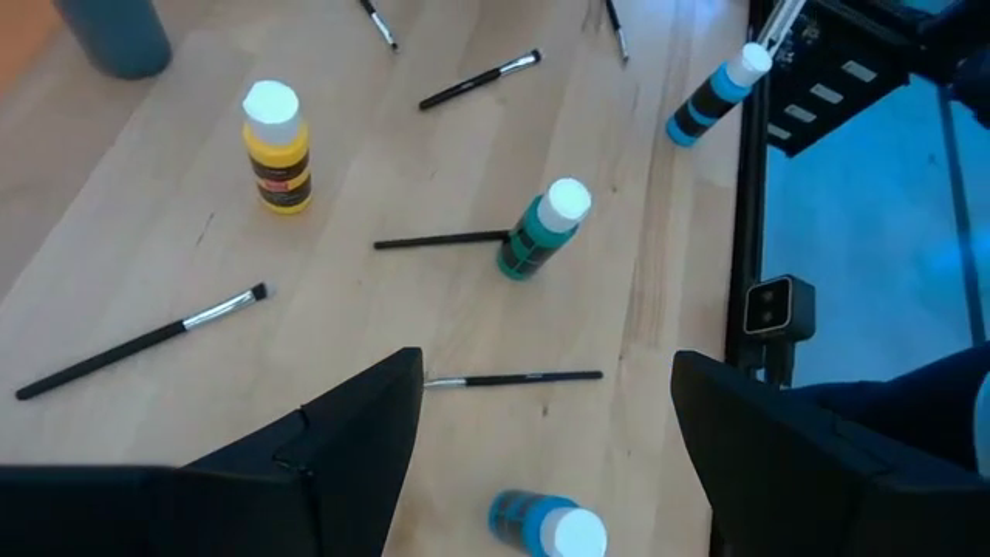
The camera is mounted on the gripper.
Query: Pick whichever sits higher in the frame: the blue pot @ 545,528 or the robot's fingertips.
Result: The robot's fingertips are higher in the frame.
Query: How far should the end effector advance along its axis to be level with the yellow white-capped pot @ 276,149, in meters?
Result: 0.183 m more.
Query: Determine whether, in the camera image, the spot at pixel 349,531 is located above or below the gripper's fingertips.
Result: In the camera image, the spot at pixel 349,531 is below the gripper's fingertips.
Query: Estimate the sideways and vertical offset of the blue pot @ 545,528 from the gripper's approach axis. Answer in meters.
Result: It's 0.012 m right and 0.141 m down.
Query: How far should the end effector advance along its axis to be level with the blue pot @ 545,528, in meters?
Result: 0.092 m more.
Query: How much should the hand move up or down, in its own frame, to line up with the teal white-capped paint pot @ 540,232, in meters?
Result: You'd move 0.021 m down.
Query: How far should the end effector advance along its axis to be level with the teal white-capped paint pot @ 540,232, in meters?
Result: 0.206 m more.
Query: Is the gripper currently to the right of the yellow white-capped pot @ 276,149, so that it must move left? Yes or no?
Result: Yes.
